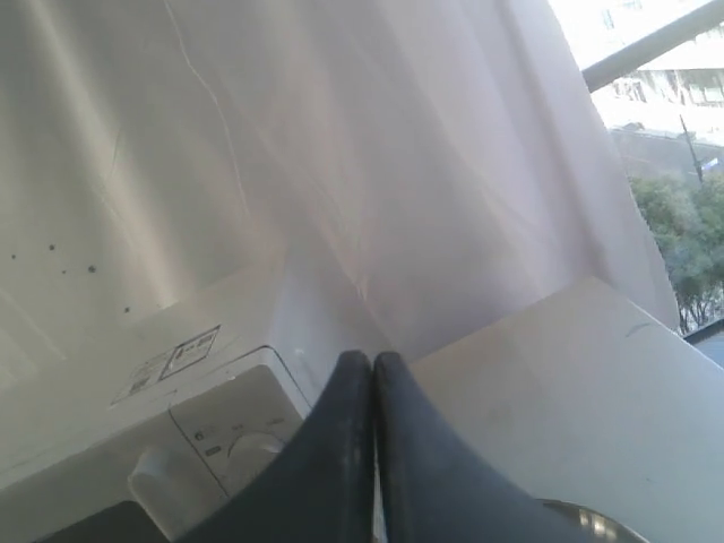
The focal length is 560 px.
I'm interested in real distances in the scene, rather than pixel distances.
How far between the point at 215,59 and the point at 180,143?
0.12 m

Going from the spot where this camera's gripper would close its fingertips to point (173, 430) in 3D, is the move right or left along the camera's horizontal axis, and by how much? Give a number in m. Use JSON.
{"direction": "left", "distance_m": 0.133}

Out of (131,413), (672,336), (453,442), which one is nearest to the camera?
(453,442)

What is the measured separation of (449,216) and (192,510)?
1.810 feet

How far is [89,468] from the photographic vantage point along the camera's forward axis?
16.13 inches

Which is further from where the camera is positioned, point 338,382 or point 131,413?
point 131,413

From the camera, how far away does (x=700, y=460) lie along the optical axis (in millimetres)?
491

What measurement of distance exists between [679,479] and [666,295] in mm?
478

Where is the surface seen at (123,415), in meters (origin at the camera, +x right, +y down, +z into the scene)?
(-0.180, 0.128, 0.429)

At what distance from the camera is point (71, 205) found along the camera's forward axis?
0.81m

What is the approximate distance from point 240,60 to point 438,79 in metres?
0.27

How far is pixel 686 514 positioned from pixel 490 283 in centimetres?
45.1

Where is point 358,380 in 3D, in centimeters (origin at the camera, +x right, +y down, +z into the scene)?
(0.0, 2.4, 10.2)

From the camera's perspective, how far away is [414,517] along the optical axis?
6.4 centimetres

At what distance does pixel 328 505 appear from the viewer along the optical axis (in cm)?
6.5

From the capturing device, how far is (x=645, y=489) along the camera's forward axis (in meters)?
0.49

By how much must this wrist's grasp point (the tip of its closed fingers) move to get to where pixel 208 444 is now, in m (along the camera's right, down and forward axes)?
(-0.110, 0.111, 0.288)

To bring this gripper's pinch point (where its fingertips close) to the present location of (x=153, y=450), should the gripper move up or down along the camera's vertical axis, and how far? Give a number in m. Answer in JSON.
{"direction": "down", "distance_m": 0.113}

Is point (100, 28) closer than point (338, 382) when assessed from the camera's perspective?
No

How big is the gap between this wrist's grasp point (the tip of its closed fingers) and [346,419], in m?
0.03

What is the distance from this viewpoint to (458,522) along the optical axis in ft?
0.21

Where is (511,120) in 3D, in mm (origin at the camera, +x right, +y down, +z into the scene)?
(222, -187, 822)

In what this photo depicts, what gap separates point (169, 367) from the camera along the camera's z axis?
0.49 meters

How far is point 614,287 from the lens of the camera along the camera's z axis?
0.88 m

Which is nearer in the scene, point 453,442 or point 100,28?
point 453,442

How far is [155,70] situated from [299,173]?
0.24 m

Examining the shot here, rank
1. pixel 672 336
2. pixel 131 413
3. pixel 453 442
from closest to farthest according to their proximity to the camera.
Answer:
pixel 453 442
pixel 131 413
pixel 672 336
